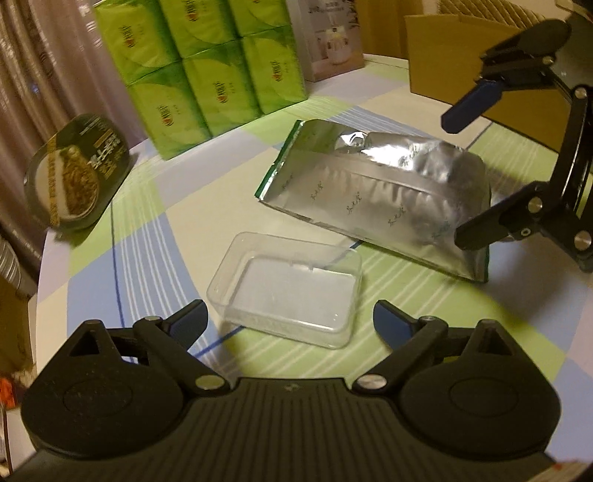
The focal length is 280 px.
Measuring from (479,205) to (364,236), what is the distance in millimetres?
84

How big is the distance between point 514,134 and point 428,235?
0.252 m

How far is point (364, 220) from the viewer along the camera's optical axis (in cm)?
18.4

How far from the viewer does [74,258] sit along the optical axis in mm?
267

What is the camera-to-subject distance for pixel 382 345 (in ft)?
0.474

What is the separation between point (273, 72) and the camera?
1.141 ft

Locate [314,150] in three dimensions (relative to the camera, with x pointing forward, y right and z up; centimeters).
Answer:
(20.0, 1.6, 6.3)

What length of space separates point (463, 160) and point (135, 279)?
0.279 m

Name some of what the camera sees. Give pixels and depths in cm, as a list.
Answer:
- checked tablecloth (148, 230): 26.5 cm

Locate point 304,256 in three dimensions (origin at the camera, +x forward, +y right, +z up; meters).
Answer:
(0.201, 0.009, -0.015)

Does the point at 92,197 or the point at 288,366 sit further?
the point at 92,197

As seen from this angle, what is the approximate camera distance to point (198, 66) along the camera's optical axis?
296mm

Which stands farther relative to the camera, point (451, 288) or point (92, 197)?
point (92, 197)

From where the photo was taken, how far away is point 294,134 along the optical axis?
22.5 centimetres

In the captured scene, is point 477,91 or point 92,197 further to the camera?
point 92,197

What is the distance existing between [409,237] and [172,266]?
0.189 metres

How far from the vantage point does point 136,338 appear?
80mm

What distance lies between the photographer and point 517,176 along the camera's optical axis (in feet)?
0.674
